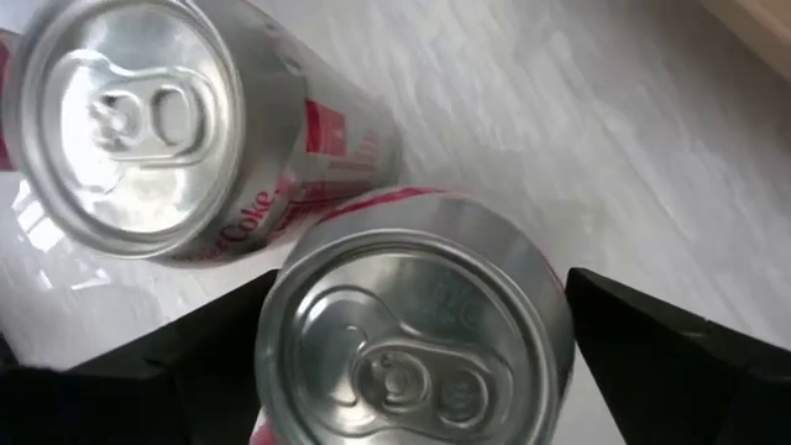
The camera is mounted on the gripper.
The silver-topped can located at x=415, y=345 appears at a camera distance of 7.3 cm.
